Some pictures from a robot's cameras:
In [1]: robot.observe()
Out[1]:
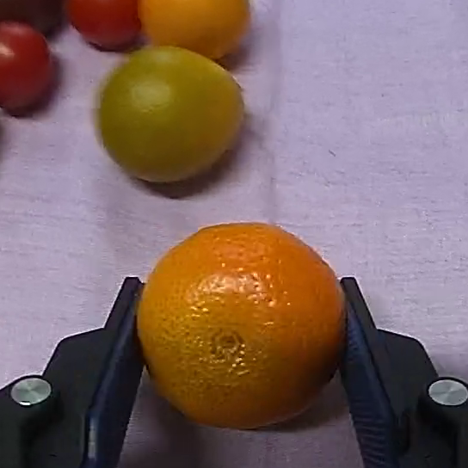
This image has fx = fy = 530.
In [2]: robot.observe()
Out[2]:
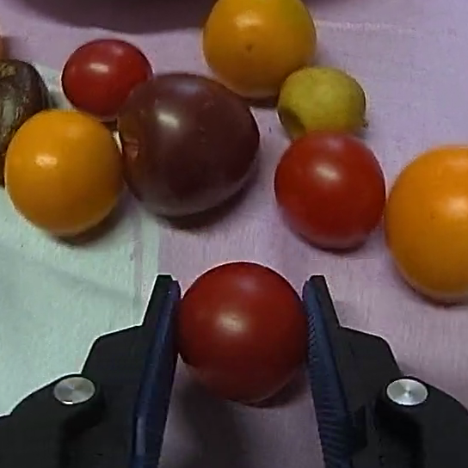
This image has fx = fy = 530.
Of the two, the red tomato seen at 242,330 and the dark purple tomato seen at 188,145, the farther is the dark purple tomato.
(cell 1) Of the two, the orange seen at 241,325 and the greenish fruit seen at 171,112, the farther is the greenish fruit.
